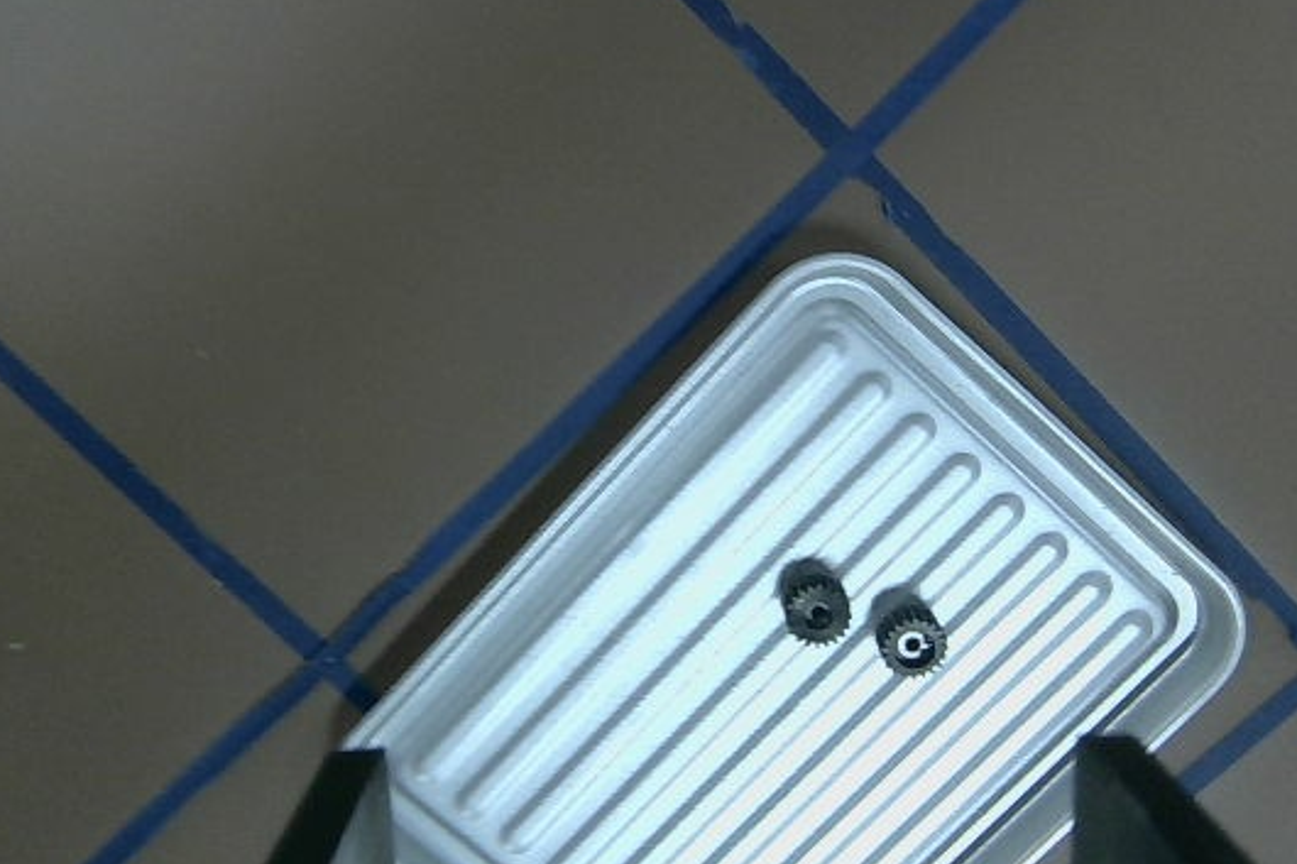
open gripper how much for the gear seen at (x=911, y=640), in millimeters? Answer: 21 millimeters
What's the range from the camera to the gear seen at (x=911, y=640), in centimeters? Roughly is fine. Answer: It's roughly 37 centimeters from the lens.
